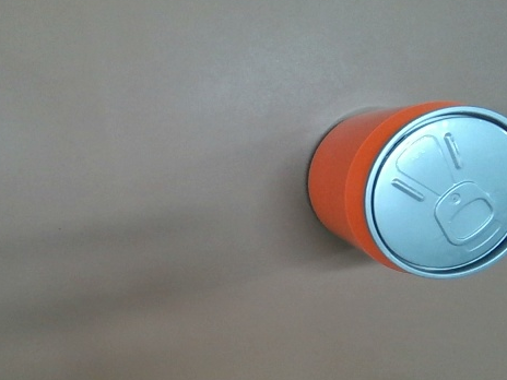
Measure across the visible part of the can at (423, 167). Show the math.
True size ~ 16.4 cm
Edge pixels: (423, 104), (423, 275)
Size in pixels = 275 - 104 = 171 px
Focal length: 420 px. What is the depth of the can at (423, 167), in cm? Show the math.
Depth = focal length * true size / size in pixels = 420 * 16.4 / 171 = 40.3 cm
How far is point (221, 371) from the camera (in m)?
0.66
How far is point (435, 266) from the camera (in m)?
0.41
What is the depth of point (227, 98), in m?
0.57
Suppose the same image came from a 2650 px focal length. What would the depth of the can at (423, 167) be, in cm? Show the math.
Depth = focal length * true size / size in pixels = 2650 * 16.4 / 171 = 254.2 cm
